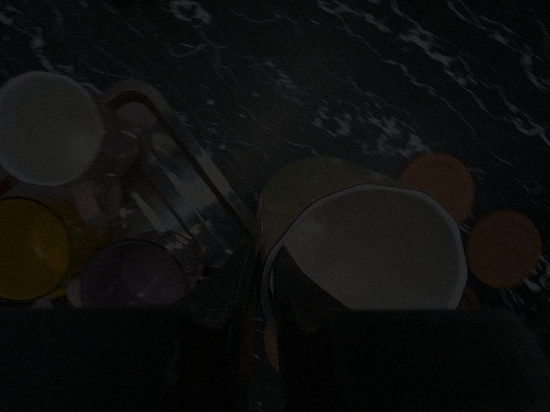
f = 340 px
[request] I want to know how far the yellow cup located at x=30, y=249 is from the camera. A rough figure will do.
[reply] About 337 millimetres
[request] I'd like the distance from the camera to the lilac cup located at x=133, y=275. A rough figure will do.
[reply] About 364 millimetres
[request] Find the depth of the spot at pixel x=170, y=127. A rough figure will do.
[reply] About 352 millimetres
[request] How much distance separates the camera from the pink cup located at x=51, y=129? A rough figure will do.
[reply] About 284 millimetres
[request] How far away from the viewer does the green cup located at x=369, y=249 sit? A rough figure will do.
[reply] About 178 millimetres
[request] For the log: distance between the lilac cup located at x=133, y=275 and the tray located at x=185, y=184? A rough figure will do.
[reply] About 113 millimetres
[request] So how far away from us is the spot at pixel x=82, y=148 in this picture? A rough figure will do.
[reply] About 337 millimetres
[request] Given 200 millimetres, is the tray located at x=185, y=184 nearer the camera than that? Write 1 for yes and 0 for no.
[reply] 0
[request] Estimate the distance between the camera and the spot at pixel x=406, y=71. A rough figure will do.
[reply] About 371 millimetres
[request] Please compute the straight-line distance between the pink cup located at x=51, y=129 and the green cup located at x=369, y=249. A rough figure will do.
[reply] About 275 millimetres
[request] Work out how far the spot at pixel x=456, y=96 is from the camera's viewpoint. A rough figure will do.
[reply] About 376 millimetres
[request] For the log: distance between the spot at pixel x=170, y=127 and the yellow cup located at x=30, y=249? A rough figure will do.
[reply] About 188 millimetres
